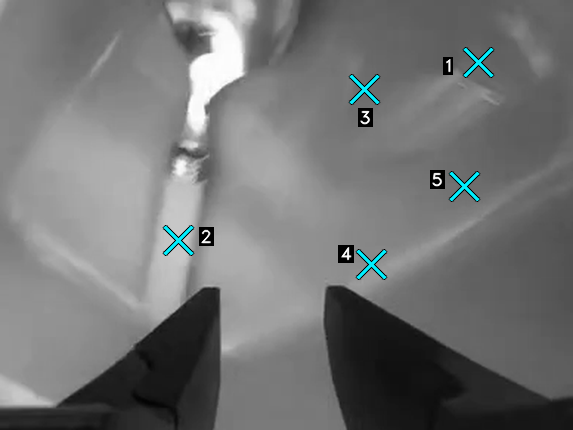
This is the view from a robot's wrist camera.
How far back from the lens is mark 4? 17 cm
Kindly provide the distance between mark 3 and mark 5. 4 cm
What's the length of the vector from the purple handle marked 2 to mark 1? 11 cm
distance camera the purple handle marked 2 18 cm
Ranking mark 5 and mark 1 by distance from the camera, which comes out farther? mark 5
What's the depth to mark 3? 13 cm
